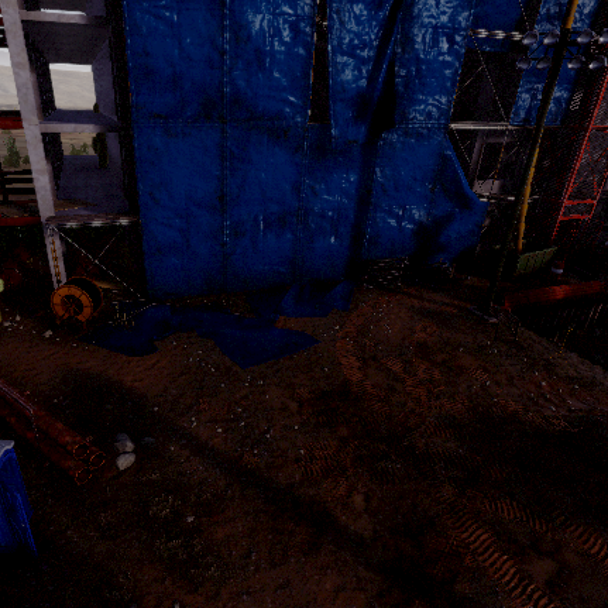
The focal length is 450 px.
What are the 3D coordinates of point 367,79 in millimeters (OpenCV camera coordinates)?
(2716, -10132, 22147)

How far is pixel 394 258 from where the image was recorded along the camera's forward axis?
86.0 ft

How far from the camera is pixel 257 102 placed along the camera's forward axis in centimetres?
2056

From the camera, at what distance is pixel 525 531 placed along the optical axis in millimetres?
11257

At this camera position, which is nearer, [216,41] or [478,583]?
[478,583]

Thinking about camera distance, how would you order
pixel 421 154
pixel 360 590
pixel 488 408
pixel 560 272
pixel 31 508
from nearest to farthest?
pixel 360 590 → pixel 31 508 → pixel 488 408 → pixel 421 154 → pixel 560 272

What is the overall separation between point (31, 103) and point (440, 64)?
61.7ft

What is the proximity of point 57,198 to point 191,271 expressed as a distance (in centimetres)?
878

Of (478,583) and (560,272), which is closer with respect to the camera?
(478,583)

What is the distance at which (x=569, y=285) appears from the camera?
84.9 ft

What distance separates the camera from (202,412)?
45.9ft

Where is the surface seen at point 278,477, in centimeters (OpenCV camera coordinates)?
(-71, 469, 1178)

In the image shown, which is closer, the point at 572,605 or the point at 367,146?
the point at 572,605

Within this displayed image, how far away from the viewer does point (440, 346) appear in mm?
19699

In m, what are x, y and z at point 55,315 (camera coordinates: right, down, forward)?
(-10.78, 0.50, 18.37)

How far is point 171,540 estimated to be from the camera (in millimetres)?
9565

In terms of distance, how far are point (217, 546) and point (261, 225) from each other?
1618 centimetres

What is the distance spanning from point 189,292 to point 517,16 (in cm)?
2131

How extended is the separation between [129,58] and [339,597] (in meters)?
19.4

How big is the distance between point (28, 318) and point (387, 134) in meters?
19.3

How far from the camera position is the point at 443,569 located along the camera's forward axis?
9.84 metres

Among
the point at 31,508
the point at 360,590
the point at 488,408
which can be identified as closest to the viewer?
the point at 360,590

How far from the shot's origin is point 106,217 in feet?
65.2
